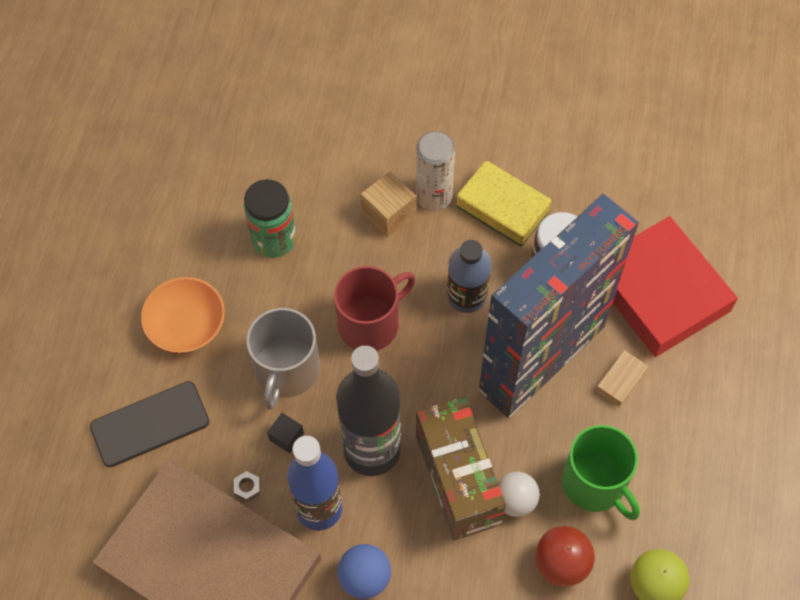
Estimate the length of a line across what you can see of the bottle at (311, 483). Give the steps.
Physical size ≈ 5.7 cm
Endpoints: (290, 489), (337, 477)
Apparent size = √((337 − 290)² + (489 − 477)²) = 49 px
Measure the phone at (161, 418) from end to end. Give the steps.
Physical size ≈ 14.7 cm
Endpoints: (97, 445), (201, 402)
Apparent size = √((201 − 97)² + (445 − 402)²) = 113 px
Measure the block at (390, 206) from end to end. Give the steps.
Physical size ≈ 7.2 cm
Endpoints: (371, 186), (406, 222)
Apparent size = √((406 − 371)² + (222 − 186)²) = 50 px
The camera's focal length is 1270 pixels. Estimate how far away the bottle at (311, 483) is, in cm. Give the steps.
Distance = focal length × physical size / apparent size = 1270 × 5.7 / 49 = 147.7 cm
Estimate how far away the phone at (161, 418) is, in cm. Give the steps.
Distance = focal length × physical size / apparent size = 1270 × 14.7 / 113 = 165.2 cm
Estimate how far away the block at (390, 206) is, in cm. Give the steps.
Distance = focal length × physical size / apparent size = 1270 × 7.2 / 50 = 182.9 cm
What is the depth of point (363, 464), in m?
1.628
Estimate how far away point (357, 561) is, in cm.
155.2
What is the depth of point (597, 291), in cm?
157.9
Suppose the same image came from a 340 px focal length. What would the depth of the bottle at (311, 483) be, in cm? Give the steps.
Distance = focal length × physical size / apparent size = 340 × 5.7 / 49 = 39.6 cm
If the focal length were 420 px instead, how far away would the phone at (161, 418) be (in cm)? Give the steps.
Distance = focal length × physical size / apparent size = 420 × 14.7 / 113 = 54.6 cm
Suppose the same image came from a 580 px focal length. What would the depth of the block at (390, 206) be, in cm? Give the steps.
Distance = focal length × physical size / apparent size = 580 × 7.2 / 50 = 83.5 cm
